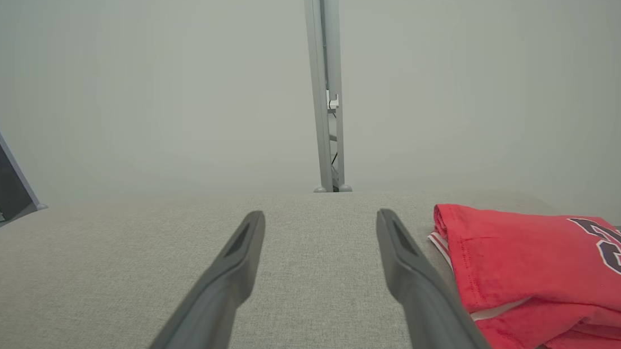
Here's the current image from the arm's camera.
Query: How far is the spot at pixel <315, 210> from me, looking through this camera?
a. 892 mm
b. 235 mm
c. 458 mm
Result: c.
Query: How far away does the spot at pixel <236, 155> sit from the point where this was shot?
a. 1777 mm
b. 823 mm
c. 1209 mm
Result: b.
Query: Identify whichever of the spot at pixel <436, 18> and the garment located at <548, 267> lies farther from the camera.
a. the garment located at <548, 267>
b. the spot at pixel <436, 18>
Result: b.
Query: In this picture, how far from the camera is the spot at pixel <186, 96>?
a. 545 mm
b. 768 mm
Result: b.
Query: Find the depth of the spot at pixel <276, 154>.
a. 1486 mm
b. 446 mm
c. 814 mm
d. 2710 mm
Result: c.
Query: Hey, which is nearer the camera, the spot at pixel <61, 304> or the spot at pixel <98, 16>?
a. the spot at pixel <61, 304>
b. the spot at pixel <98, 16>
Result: a.
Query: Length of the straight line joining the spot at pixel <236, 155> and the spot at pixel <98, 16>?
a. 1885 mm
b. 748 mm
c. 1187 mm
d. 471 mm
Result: d.
